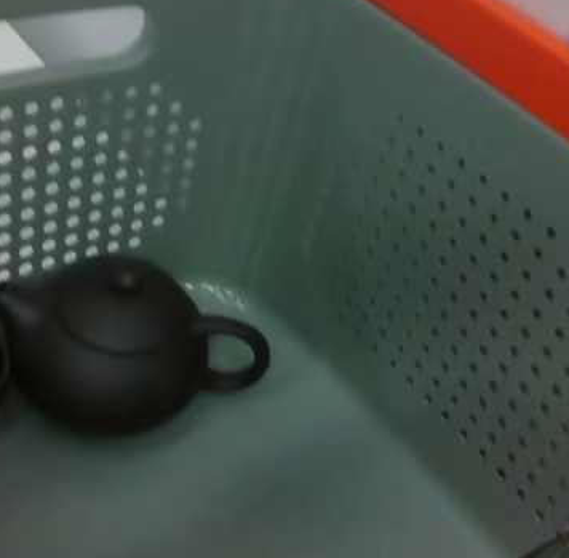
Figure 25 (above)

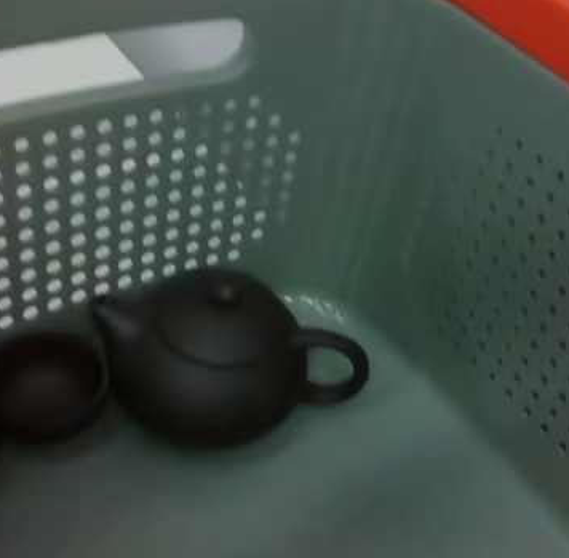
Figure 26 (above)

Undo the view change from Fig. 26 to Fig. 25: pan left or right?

Left.

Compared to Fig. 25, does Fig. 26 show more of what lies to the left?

Yes.

